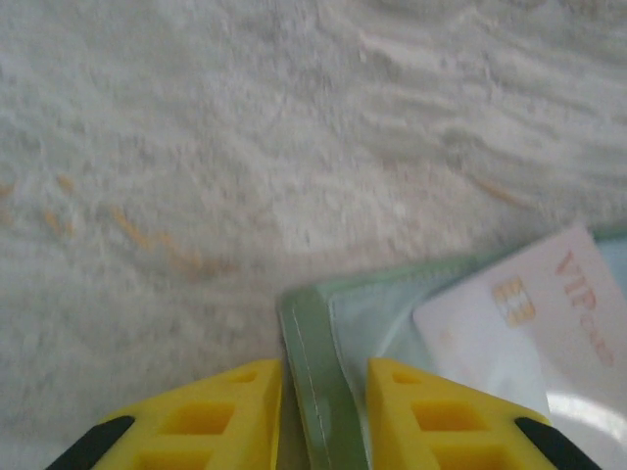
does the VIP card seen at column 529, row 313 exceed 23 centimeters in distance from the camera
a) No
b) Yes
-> a
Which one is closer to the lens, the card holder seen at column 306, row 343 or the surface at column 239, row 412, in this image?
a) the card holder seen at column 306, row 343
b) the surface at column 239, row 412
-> b
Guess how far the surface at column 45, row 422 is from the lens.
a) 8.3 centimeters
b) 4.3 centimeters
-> a
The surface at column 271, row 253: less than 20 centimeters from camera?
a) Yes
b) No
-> a
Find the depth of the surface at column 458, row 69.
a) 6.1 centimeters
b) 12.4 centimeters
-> b
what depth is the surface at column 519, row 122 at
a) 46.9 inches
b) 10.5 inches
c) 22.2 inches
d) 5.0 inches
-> d
